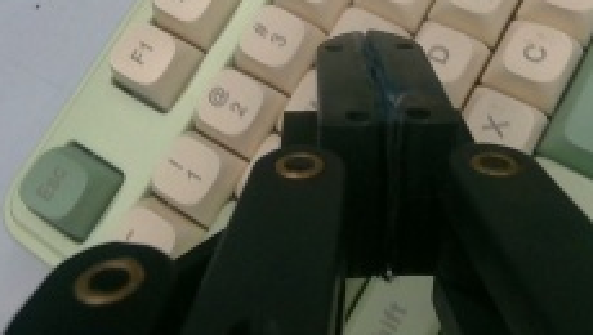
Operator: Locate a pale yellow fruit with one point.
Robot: This photo doesn't show any pale yellow fruit.
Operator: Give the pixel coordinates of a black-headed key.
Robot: I can't see the black-headed key here.
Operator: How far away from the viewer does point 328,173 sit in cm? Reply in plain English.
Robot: In this image, the depth of point 328,173 is roughly 7.6 centimetres.
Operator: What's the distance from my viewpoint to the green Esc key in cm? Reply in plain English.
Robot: The green Esc key has a depth from the camera of 13.7 centimetres.
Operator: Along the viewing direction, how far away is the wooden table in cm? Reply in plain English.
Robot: The camera can't see the wooden table from here.
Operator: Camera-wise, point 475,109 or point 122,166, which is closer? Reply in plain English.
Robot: In the depth comparison of point 475,109 and point 122,166, the closer one is point 475,109.
